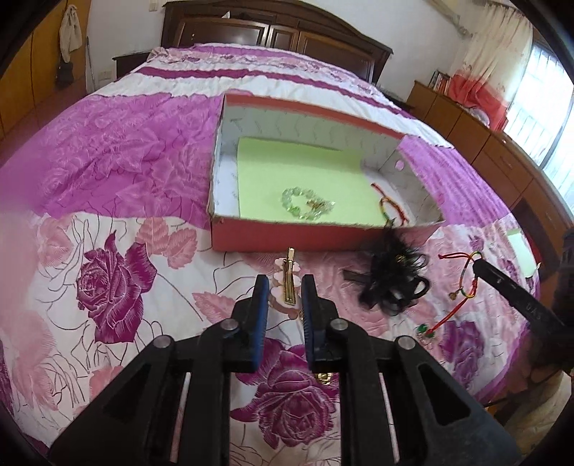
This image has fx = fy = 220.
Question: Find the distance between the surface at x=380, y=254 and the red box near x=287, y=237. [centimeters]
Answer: Just about 8.9 centimetres.

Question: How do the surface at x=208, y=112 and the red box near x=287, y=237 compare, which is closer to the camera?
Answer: Looks like the red box near x=287, y=237.

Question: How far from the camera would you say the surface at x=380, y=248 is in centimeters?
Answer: The camera is 20.0 centimetres from the surface at x=380, y=248.

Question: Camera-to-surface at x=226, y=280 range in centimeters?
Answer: 17.3 centimetres.

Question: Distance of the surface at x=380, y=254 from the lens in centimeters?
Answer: About 19.1 centimetres from the camera.

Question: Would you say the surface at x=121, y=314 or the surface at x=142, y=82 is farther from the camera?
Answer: That's the surface at x=142, y=82.

